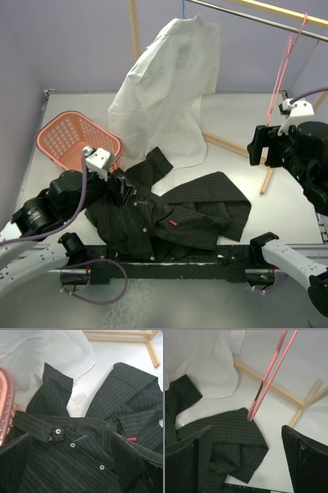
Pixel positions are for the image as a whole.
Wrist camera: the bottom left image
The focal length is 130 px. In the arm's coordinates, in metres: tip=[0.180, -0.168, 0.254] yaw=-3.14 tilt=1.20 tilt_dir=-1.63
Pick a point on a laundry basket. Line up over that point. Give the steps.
Laundry basket: pixel (8, 401)
Where the gripper would land: (62, 449)
Offset right in the image ~ -0.100 m
Offset up in the image ~ 0.068 m
Image right, in the arm's axes = (cos(yaw), sin(yaw)) = (cos(-3.14), sin(-3.14)) = (-1.000, -0.002)
Image up, in the arm's axes = (-sin(yaw), cos(yaw)) = (0.002, -1.000)
Move = offset right * image right + offset up * image up = -0.100 * (-1.000, -0.002) + 0.068 * (0.002, -1.000) = (0.100, -0.068) m
Goal = tip + move = (0.180, -0.168) + (0.100, -0.068) = (0.280, -0.236) m
Length of the move = sqrt(0.100**2 + (-0.068)**2) = 0.121 m
Already lined up (within 0.02 m)? 0.121 >= 0.02, so no
